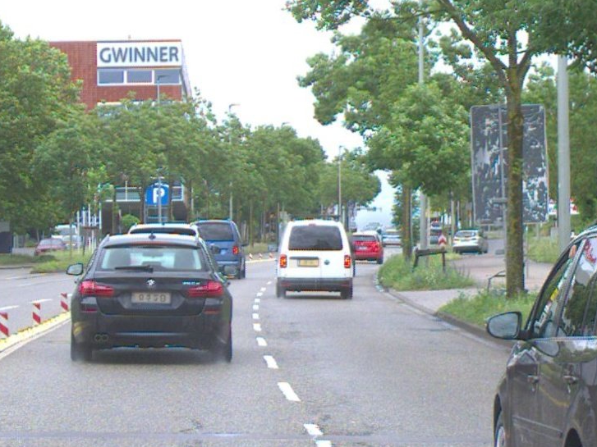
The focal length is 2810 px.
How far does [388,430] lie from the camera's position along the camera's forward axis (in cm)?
2124

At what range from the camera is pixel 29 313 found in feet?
120

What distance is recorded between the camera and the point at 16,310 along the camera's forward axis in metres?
36.4

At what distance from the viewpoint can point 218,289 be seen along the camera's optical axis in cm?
3088

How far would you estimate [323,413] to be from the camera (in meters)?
22.5

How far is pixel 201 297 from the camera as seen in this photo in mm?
30545

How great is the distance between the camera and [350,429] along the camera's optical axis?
2116 cm

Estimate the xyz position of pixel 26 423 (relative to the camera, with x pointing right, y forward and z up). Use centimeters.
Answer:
(-205, 2117, -150)

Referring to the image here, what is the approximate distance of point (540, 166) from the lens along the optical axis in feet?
150

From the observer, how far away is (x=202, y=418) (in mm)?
21997
